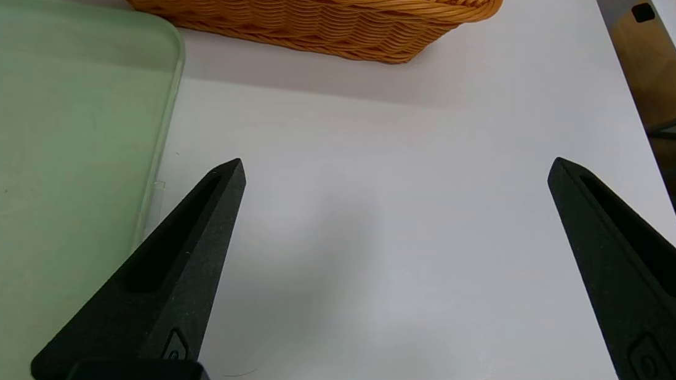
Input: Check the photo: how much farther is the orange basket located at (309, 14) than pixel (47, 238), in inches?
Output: 2 inches
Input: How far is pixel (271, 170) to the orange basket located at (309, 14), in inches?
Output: 4 inches
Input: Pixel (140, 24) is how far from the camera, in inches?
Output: 12 inches
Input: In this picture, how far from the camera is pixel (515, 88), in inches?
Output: 14 inches
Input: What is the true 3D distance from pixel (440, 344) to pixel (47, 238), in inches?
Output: 9 inches
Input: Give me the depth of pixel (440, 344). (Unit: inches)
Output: 9 inches
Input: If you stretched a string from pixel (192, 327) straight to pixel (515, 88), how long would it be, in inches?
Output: 14 inches
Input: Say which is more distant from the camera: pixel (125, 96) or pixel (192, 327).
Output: Pixel (125, 96)
